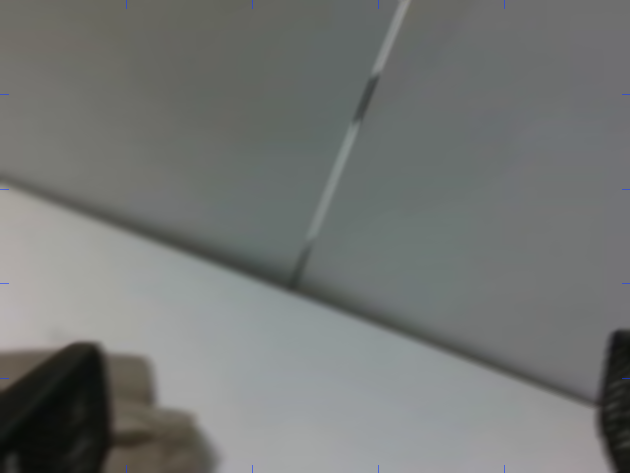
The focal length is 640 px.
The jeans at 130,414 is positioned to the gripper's left.
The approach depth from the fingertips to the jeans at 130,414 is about 25.9 cm.
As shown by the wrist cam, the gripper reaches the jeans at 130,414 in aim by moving down.
